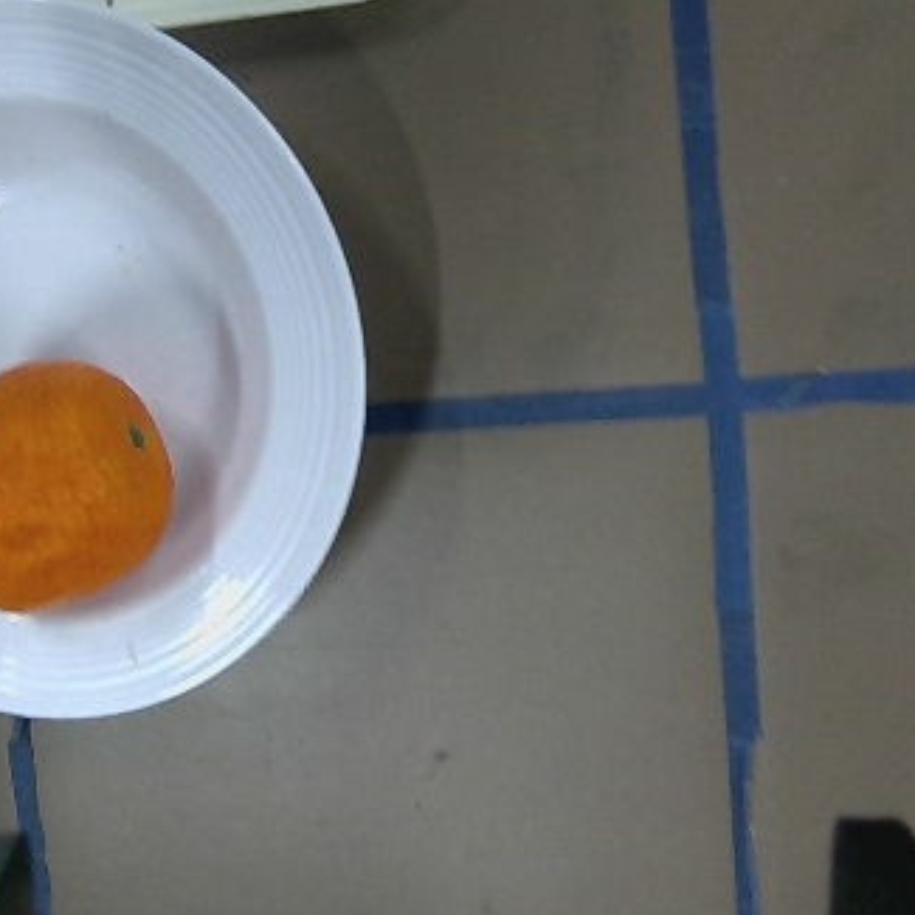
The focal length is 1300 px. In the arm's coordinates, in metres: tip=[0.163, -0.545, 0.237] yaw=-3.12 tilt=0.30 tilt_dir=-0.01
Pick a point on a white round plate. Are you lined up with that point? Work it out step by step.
White round plate: pixel (12, 181)
Spot straight below the gripper: (610, 507)
Offset right in the picture: about -0.185 m
Offset up in the picture: about 0.103 m
Picture right, in the arm's axes = (cos(yaw), sin(yaw)) = (cos(-3.12), sin(-3.12)) = (-1.000, -0.022)
Picture up, in the arm's axes = (-sin(yaw), cos(yaw)) = (0.022, -1.000)
Move = offset right * picture right + offset up * picture up = -0.185 * (-1.000, -0.022) + 0.103 * (0.022, -1.000) = (0.187, -0.099) m
Target = tip + move = (0.163, -0.545) + (0.187, -0.099) = (0.350, -0.644) m
Distance to move = sqrt(0.187^2 + (-0.099)^2) = 0.212 m
Lined up (within 0.02 m)? 0.212 >= 0.02, so no
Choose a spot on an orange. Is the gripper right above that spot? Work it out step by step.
Orange: pixel (43, 480)
Spot straight below the gripper: (610, 507)
Offset right in the picture: about -0.150 m
Offset up in the picture: about 0.015 m
Picture right, in the arm's axes = (cos(yaw), sin(yaw)) = (cos(-3.12), sin(-3.12)) = (-1.000, -0.022)
Picture up, in the arm's axes = (-sin(yaw), cos(yaw)) = (0.022, -1.000)
Move = offset right * picture right + offset up * picture up = -0.150 * (-1.000, -0.022) + 0.015 * (0.022, -1.000) = (0.150, -0.012) m
Target = tip + move = (0.163, -0.545) + (0.150, -0.012) = (0.313, -0.557) m
Distance to move = sqrt(0.150^2 + (-0.012)^2) = 0.150 m
Lined up (within 0.02 m)? 0.150 >= 0.02, so no
